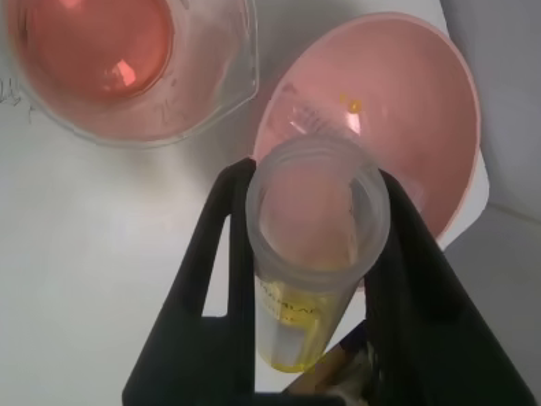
Which sits in front relative to the camera, the surface at (188,44) or the surface at (518,161)? Answer in JSON.
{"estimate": "surface at (188,44)"}
Say how far the surface at (462,8) is from the surface at (188,44). I need it in m. Answer in JSON.
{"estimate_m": 0.19}
Is the distance from the camera to the surface at (28,151) smaller than the distance from the camera to the surface at (462,8)? Answer in JSON.
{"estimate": true}
Compare the surface at (58,147) with the surface at (106,375): which one is closer to the camera? Answer in JSON.
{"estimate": "surface at (58,147)"}
Distance of the surface at (132,150) from the lens, in m? Answer in JSON.
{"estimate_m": 0.25}
How far is the surface at (132,150) to the surface at (106,375), in m? Answer in JSON.
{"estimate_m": 0.15}
What's the spatial distance between the surface at (518,161) and the surface at (28,151), in m? Answer in JSON.
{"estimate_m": 0.35}
